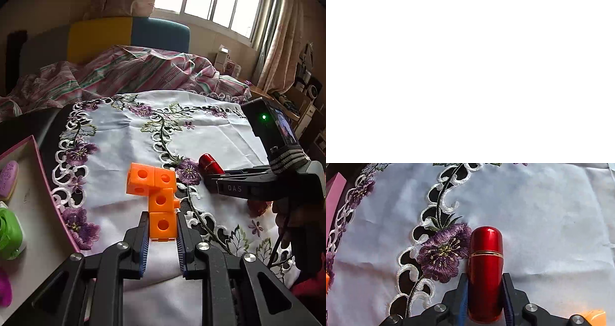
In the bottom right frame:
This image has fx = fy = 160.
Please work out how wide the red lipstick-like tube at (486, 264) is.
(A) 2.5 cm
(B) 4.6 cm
A
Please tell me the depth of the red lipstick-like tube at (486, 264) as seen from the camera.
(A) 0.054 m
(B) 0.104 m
B
